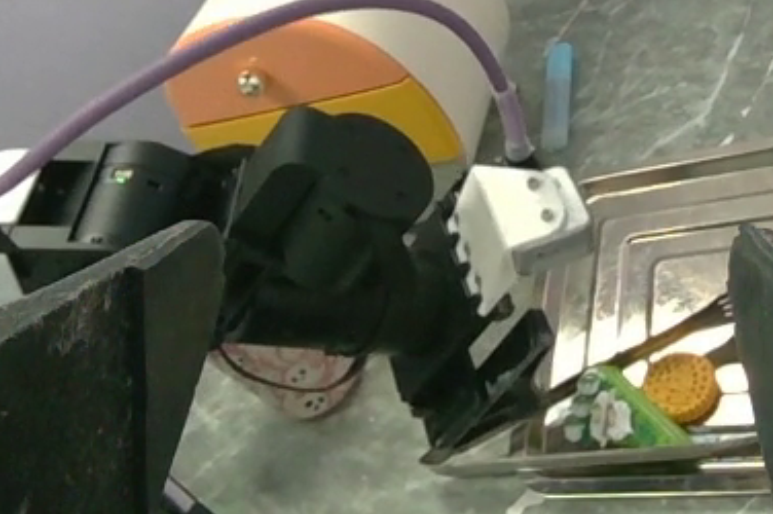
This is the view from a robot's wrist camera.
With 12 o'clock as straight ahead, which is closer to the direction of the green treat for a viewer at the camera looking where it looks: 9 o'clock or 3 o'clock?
3 o'clock
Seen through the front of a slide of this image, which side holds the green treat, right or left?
right
